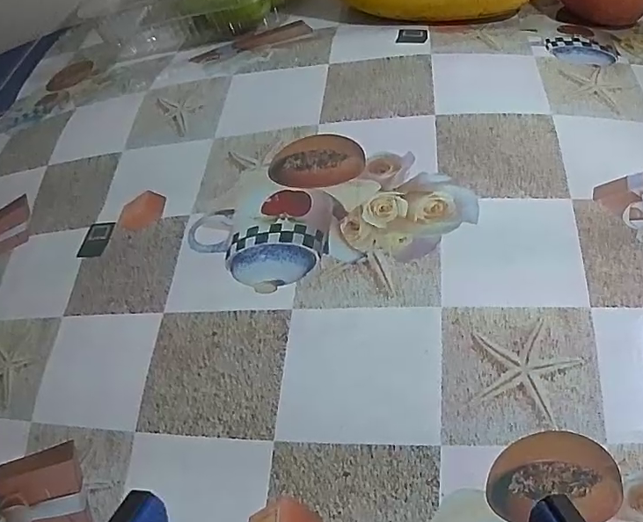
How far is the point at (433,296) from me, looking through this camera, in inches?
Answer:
9.2 in.
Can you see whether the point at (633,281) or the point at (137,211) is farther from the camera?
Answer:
The point at (137,211).
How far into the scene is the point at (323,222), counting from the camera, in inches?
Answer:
10.7 in.
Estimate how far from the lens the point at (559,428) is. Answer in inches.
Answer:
7.4 in.
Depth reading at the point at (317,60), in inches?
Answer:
13.9 in.
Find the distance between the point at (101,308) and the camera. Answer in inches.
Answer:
10.7 in.
